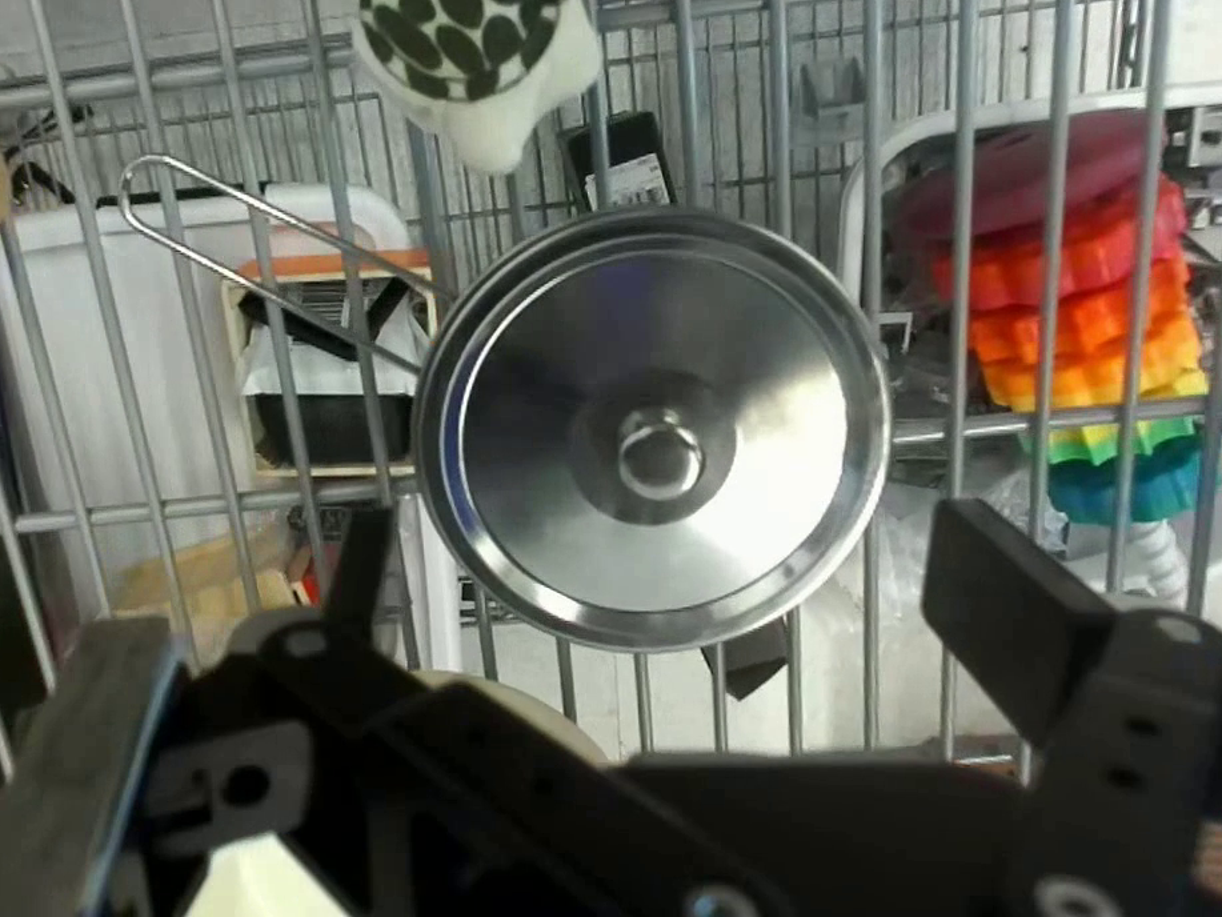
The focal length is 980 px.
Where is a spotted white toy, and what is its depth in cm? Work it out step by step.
Position in the image: (464, 37)
Edges: (363, 65), (601, 65)
Size in the image = 601 - 363 = 238 px
Real size: about 4.8 cm
Depth = focal length * real size / size in the image = 980 * 4.8 / 238 = 19.8 cm
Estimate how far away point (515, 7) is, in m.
0.185
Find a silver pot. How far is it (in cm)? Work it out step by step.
Position in the image: (556, 516)
Edges: (413, 430), (890, 430)
Size in the image = 890 - 413 = 477 px
Real size: about 9.7 cm
Depth = focal length * real size / size in the image = 980 * 9.7 / 477 = 19.9 cm
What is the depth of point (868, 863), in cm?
8.4
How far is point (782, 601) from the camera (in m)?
0.197
